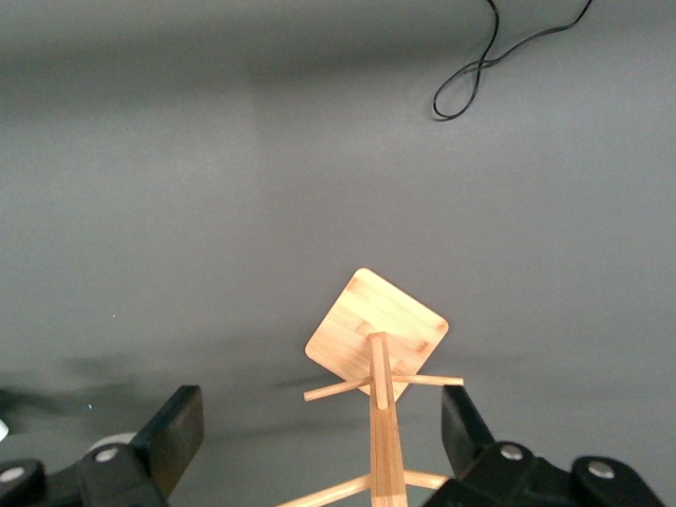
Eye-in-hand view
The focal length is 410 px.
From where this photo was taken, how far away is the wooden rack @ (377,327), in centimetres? 60.6 cm
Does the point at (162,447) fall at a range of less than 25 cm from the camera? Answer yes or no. Yes
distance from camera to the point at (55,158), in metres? 0.602 m
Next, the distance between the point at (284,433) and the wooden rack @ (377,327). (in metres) 0.231 m
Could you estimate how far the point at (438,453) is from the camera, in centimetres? 64.0 cm
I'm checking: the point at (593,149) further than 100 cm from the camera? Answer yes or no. No
